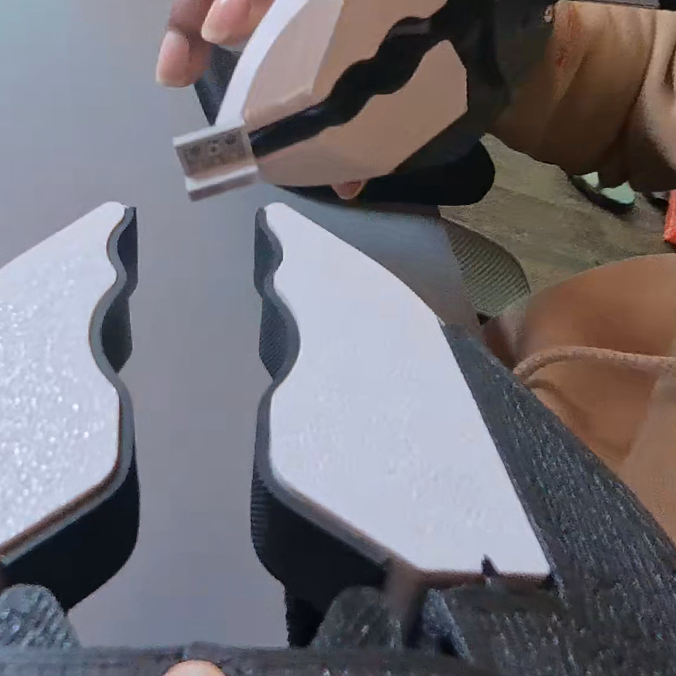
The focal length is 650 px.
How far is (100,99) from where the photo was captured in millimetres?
305

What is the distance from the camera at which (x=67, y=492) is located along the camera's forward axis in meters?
0.068

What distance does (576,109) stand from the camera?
374 millimetres

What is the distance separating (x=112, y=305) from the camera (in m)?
0.093

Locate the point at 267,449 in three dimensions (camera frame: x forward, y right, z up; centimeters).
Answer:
(7.8, -0.9, -1.3)

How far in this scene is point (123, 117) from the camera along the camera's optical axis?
0.306m

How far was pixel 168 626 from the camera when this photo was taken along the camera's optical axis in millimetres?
184

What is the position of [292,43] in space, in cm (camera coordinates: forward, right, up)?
(14.3, -1.1, 6.7)

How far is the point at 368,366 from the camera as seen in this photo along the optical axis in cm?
9.1

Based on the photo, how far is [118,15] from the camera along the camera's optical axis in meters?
0.362

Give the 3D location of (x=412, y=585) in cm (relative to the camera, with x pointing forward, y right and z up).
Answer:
(6.9, 0.6, -2.3)

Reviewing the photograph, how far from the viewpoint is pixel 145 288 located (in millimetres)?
248

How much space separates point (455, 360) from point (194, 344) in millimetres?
165
